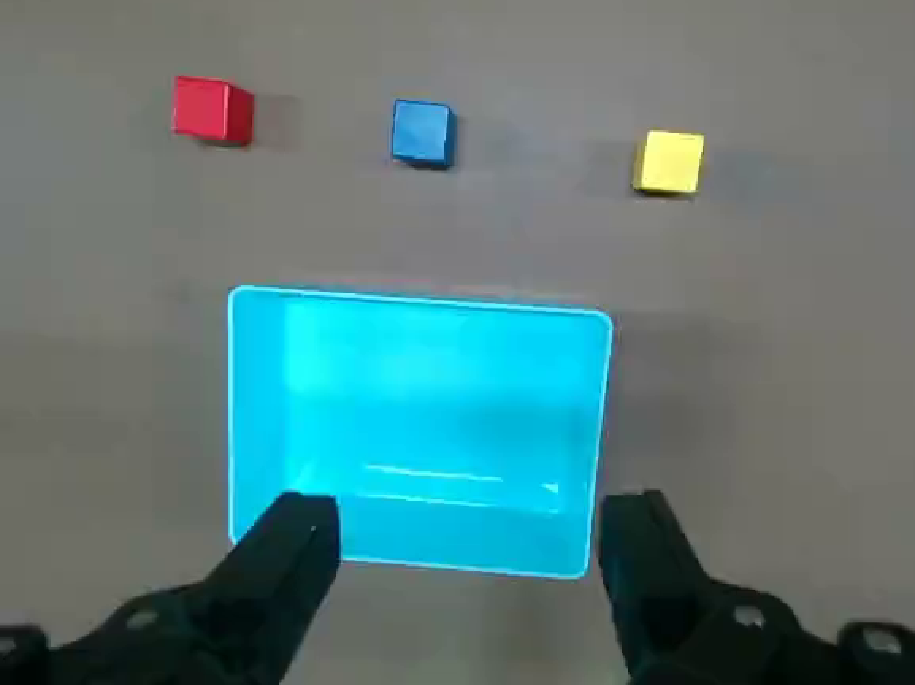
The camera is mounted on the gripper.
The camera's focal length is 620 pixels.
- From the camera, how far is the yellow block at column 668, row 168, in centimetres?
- Around 53.0 cm.
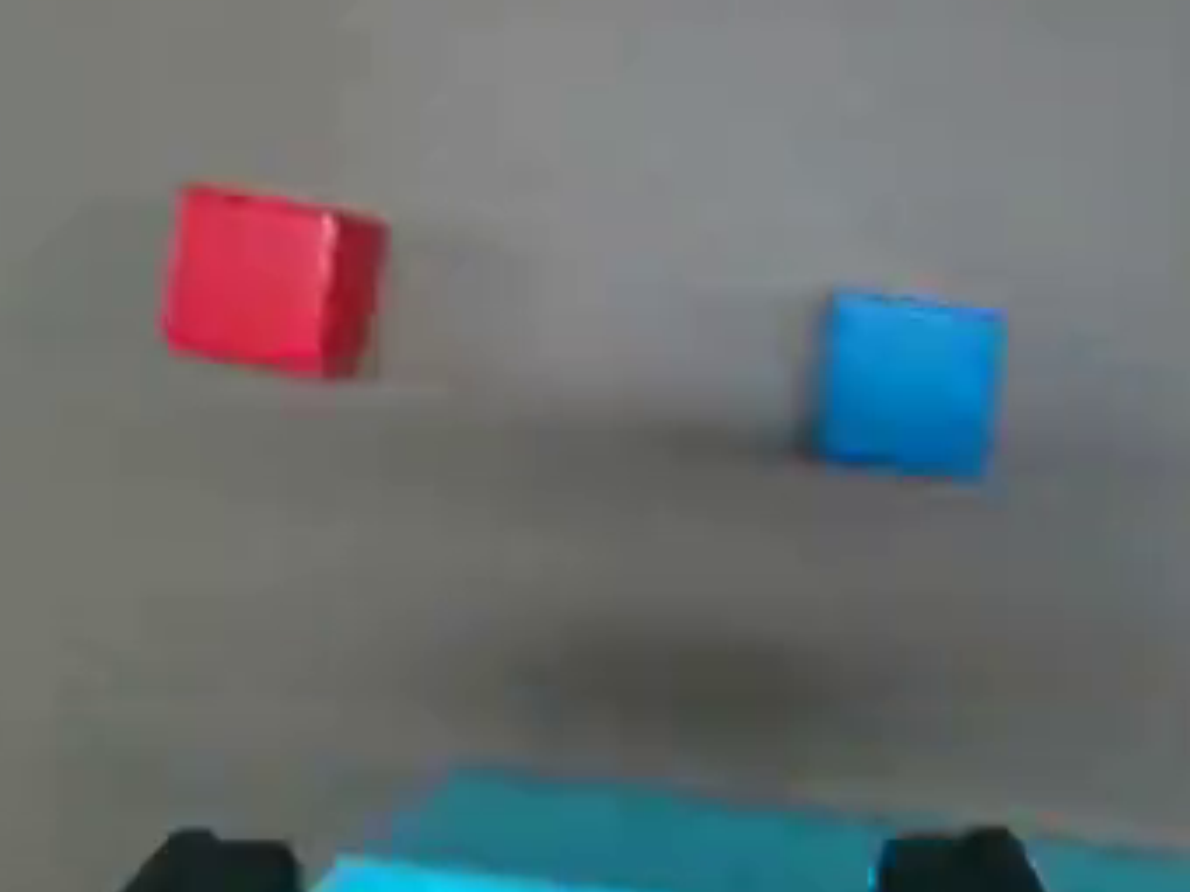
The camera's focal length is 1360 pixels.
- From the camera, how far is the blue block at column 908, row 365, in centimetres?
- Around 39.0 cm.
